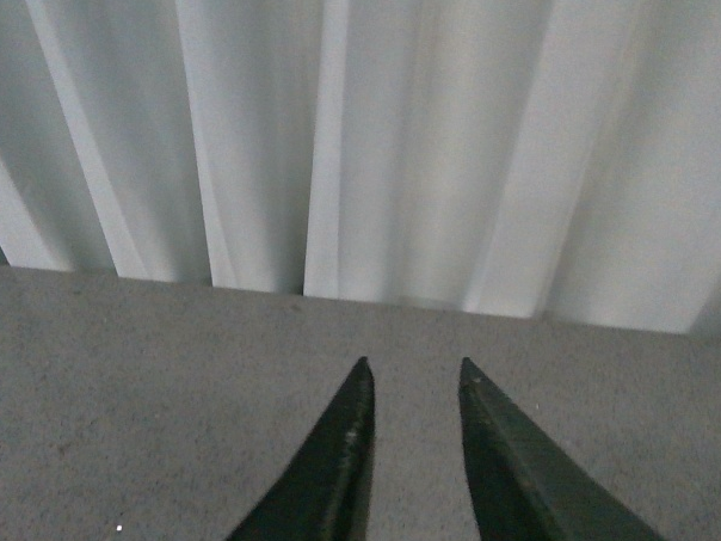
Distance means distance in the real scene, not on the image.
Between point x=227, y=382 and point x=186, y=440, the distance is 7.3 centimetres.
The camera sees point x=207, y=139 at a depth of 47.4 centimetres.
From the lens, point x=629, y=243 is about 49.9 centimetres away.
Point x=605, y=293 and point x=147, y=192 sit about 54.2 centimetres from each other.
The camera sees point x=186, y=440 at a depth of 42.3 centimetres.
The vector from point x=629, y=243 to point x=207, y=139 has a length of 45.0 centimetres.
